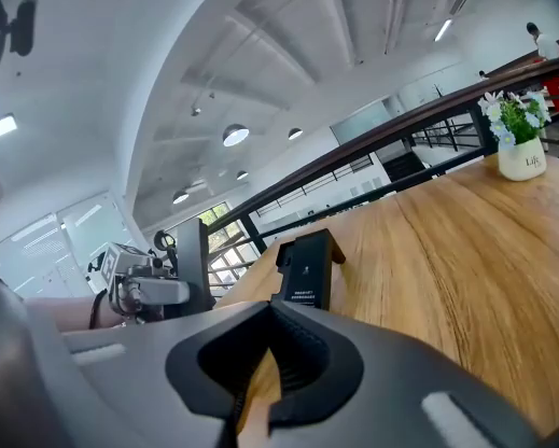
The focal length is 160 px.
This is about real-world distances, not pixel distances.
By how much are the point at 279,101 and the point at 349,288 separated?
13.886 feet

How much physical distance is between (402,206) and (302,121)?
4266 mm

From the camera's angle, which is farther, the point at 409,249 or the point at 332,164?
the point at 332,164

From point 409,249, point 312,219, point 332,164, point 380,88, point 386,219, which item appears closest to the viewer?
point 409,249

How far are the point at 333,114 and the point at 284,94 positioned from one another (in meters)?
1.297

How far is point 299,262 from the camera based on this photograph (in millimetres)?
284

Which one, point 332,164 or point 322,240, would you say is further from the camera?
point 332,164

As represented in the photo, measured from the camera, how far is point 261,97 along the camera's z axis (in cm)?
290.1

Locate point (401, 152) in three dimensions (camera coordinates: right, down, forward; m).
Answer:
(3.034, -1.766, 3.362)

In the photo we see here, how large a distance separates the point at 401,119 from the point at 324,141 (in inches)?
159.50

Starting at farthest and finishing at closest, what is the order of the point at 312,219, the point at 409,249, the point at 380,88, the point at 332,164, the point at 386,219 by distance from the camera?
the point at 380,88, the point at 312,219, the point at 332,164, the point at 386,219, the point at 409,249

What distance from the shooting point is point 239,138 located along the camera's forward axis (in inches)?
92.00

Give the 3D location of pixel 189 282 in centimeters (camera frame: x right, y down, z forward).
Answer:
(-11.0, 7.3, 17.8)

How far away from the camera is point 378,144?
0.488 m

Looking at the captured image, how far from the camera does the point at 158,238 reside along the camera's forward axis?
3.397 feet

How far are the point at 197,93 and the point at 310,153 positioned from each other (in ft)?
10.141

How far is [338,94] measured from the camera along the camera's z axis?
10.349 feet

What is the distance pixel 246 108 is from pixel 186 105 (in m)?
1.292

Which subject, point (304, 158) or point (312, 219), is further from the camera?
point (304, 158)

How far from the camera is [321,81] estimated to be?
9.877 ft

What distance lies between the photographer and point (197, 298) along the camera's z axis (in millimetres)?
169

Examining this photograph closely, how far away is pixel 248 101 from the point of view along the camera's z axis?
2812mm

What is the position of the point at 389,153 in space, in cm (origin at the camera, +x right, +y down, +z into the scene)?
(275.3, -175.1, 348.8)
